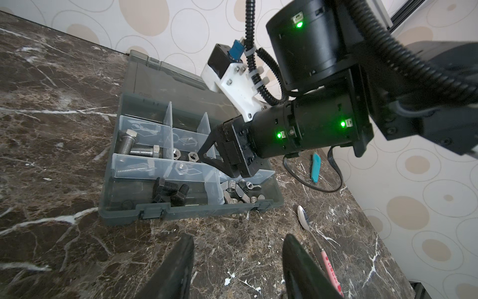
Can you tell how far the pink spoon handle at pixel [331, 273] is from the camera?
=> Roughly 345 millimetres.
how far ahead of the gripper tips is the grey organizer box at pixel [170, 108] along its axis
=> Approx. 244 millimetres.
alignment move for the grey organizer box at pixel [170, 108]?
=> Translate 118 millimetres to the left and 13 millimetres up.
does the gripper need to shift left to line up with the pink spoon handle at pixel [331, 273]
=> no
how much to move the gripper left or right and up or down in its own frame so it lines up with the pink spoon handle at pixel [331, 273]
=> To center the pink spoon handle at pixel [331, 273] on the tool axis, the gripper moves 197 millimetres to the right and 282 millimetres down.
